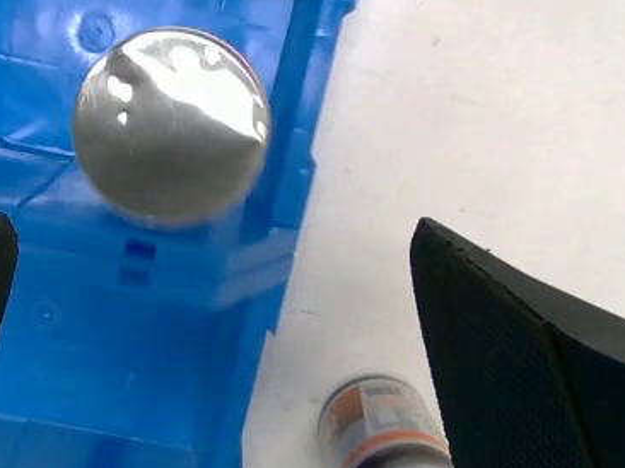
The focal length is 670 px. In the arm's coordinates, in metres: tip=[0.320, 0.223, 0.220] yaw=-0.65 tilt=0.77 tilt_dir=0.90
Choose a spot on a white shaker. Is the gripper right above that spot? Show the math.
White shaker: at (173, 123)
Going straight down, the gripper lands at: (215, 196)
Error right in the picture ≈ -0.011 m
Error up in the picture ≈ 0.022 m
Picture right, in the arm's axes = (cos(yaw), sin(yaw)) = (cos(-0.65), sin(-0.65)) = (0.796, -0.605)
Picture up, in the arm's axes = (-sin(yaw), cos(yaw)) = (0.605, 0.796)
Move = error right * picture right + error up * picture up = -0.011 * (0.796, -0.605) + 0.022 * (0.605, 0.796) = (0.005, 0.024) m
Target = tip + move = (0.320, 0.223) + (0.005, 0.024) = (0.325, 0.247) m
Length of the move = sqrt(0.005^2 + 0.024^2) = 0.025 m
Lined up (within 0.02 m)? 0.025 >= 0.02, so no
